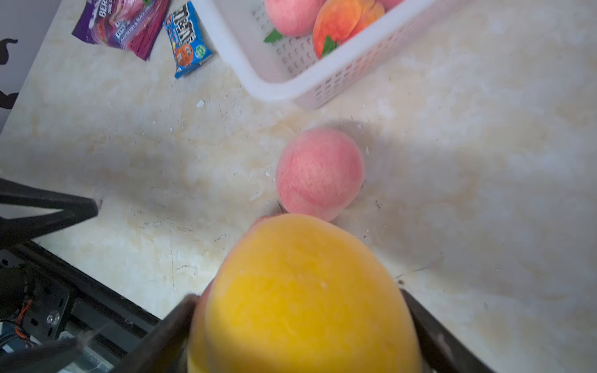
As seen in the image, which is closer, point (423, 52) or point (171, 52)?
point (423, 52)

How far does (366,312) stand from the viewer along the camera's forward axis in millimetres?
66

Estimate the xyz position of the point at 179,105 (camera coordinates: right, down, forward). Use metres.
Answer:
(-0.176, -0.112, 0.321)

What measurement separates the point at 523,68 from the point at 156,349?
13.82 inches

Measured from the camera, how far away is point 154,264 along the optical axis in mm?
287

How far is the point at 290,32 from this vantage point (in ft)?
0.826

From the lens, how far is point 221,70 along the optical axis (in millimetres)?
313

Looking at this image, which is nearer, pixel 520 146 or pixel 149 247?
pixel 520 146

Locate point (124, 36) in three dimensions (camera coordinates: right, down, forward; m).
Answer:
(-0.278, -0.222, 0.340)

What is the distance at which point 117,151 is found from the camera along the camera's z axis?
13.24 inches

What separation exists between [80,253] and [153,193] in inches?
5.66

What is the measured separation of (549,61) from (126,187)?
0.524m

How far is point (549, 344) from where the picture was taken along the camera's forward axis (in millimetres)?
187

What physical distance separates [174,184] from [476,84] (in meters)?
0.375

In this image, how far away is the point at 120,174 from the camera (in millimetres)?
327

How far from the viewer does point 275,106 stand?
0.927 feet

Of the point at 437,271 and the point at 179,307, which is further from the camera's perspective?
the point at 437,271
